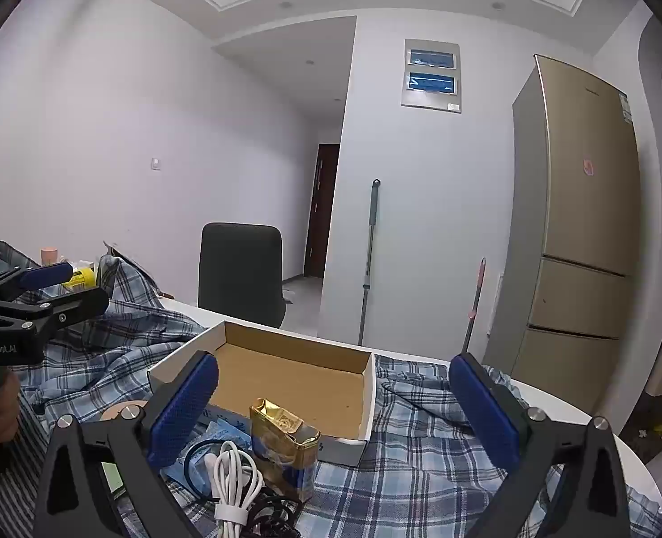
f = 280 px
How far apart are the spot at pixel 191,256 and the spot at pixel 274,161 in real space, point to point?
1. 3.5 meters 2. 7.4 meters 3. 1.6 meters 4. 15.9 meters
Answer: 3. 1.6 meters
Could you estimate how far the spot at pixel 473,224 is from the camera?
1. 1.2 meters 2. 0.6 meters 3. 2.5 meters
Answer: 1. 1.2 meters
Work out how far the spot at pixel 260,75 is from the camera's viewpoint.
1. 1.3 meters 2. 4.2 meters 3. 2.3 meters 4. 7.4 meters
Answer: 3. 2.3 meters
